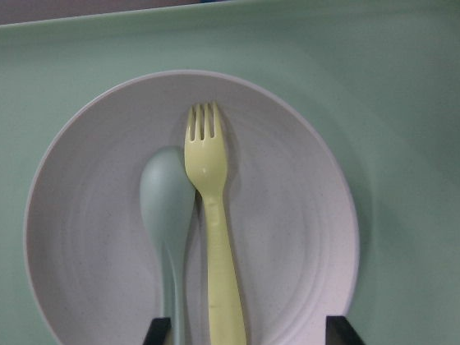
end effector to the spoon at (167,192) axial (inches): 2.8
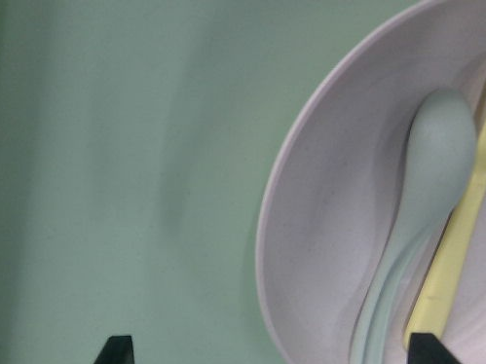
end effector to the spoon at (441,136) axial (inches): 1.9
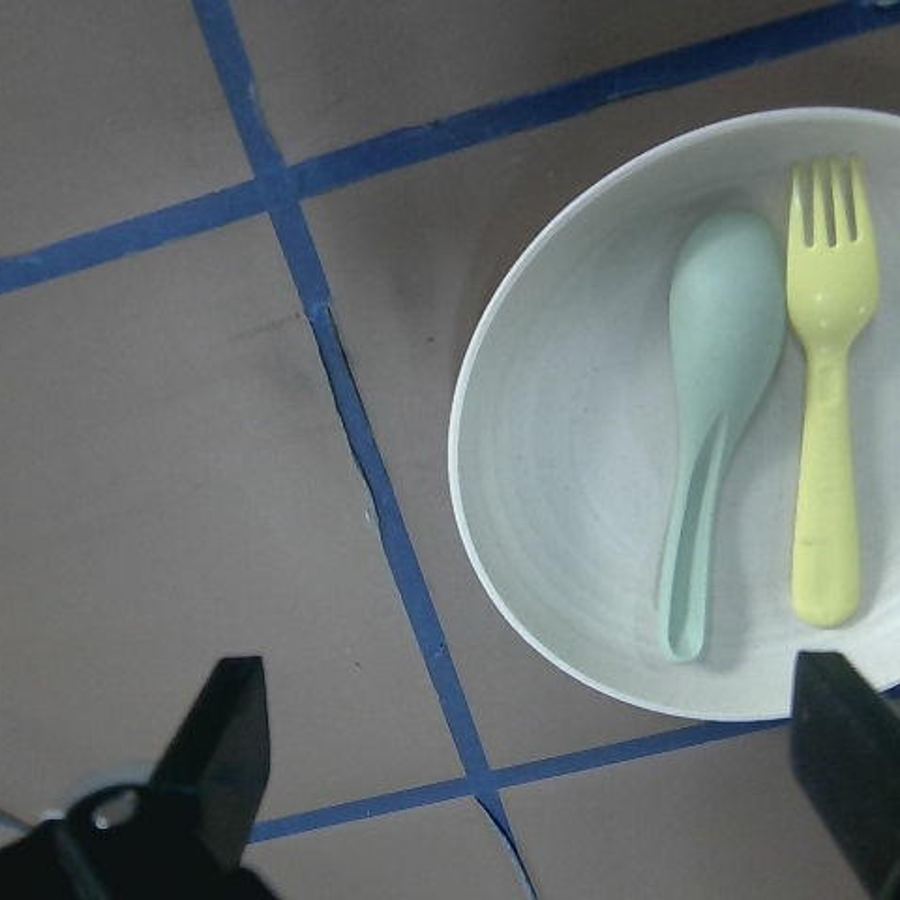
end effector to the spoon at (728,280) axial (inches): 4.5
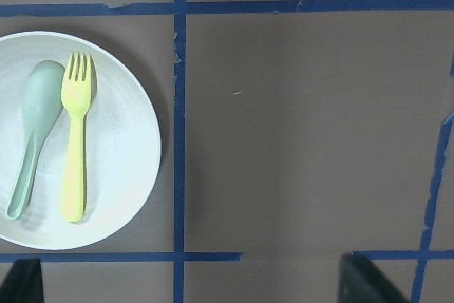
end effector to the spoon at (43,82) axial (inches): 10.8
